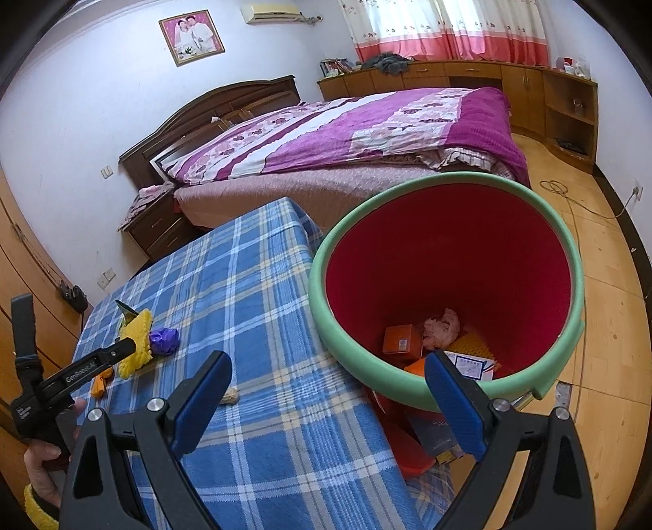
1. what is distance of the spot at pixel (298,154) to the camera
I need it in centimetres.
81.0 cm or so.
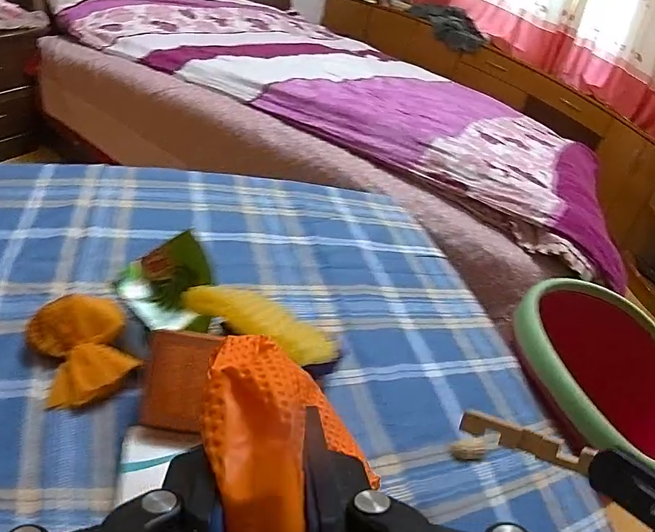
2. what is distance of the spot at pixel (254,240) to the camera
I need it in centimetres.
37.4 cm or so.
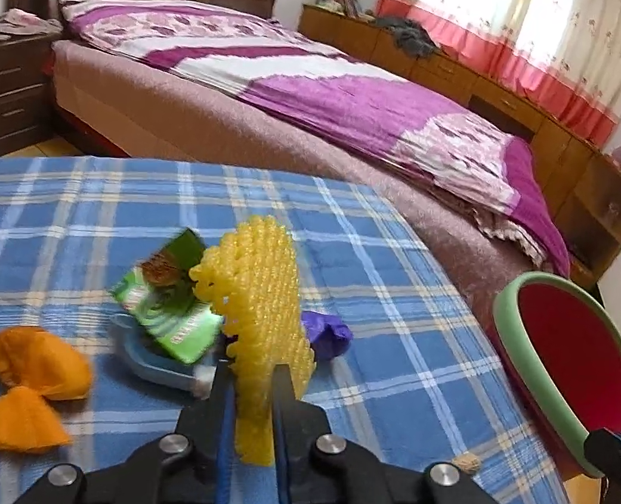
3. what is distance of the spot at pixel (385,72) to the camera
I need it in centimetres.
200.7 cm or so.
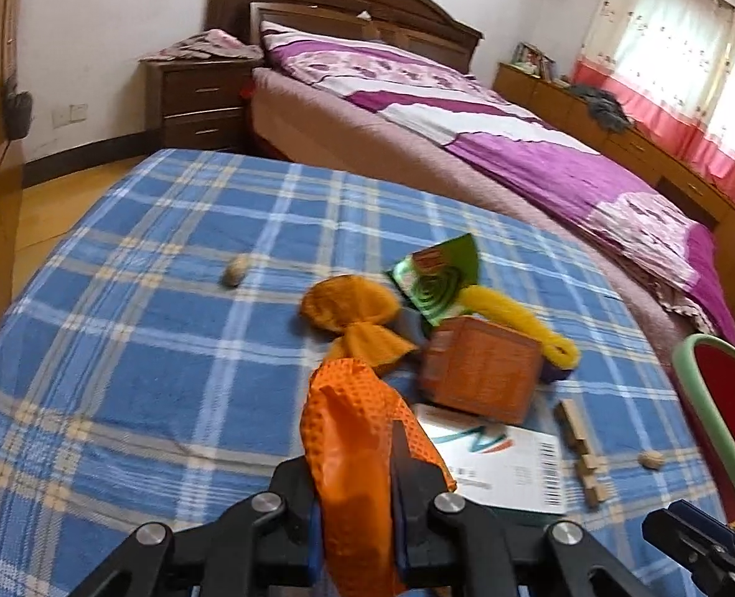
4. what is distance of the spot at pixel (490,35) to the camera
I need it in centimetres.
259.0 cm or so.
